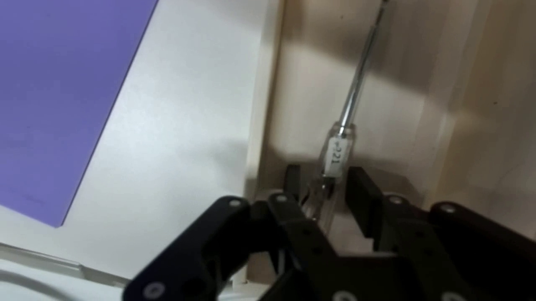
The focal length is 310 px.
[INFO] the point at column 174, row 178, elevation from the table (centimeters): 0.0
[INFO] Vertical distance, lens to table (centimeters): 16.4
